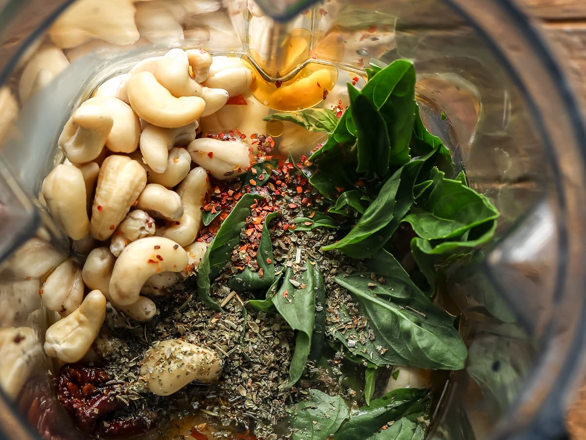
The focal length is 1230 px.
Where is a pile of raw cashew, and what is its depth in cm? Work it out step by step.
Position in the image: (137, 189)
Edges: (61, 361), (198, 52)
Size in the image = sqrt((198 - 61)^2 + (361 - 52)^2) = 338 px
Actual size: about 10.1 cm
Distance = focal length * actual size / size in the image = 1230 * 10.1 / 338 = 36.8 cm
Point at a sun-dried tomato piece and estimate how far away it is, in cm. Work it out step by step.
Position in the image: (85, 395)
Edges: (67, 365), (101, 418)
Size in the image = sqrt((101 - 67)^2 + (418 - 365)^2) = 63 px
Actual size: about 1.9 cm
Distance = focal length * actual size / size in the image = 1230 * 1.9 / 63 = 37.1 cm
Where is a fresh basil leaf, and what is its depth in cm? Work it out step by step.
Position in the image: (403, 318)
Edges: (360, 272), (450, 369)
Size in the image = sqrt((450 - 360)^2 + (369 - 272)^2) = 132 px
Actual size: about 3.9 cm
Distance = focal length * actual size / size in the image = 1230 * 3.9 / 132 = 36.3 cm
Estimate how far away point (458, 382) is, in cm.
37.5
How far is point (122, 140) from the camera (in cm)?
36.5
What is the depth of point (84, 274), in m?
0.374
